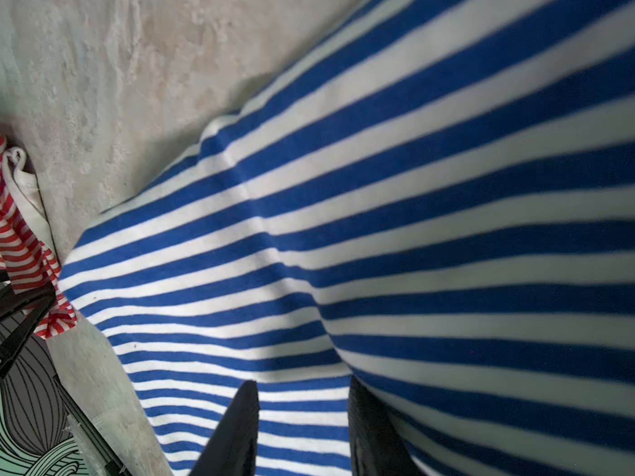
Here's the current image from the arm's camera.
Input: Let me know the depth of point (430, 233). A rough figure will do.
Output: about 67 mm
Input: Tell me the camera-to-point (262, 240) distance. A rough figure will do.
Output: about 94 mm
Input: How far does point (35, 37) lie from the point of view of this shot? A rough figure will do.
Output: about 161 mm
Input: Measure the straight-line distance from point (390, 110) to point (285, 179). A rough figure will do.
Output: about 31 mm
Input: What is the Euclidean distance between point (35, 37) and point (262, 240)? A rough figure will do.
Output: about 193 mm
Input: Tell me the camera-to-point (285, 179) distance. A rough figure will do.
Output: about 81 mm
